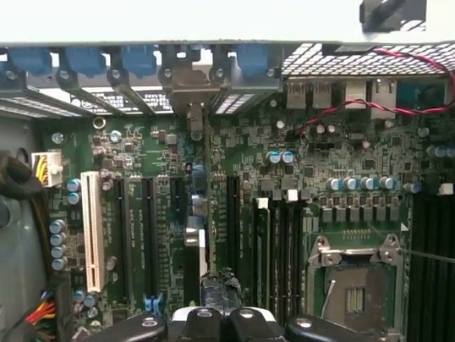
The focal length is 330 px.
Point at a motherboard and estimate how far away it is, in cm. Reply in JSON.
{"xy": [276, 197], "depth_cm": 23.2}
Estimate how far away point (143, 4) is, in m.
0.090
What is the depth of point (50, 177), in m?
0.222
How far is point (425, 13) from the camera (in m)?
0.094
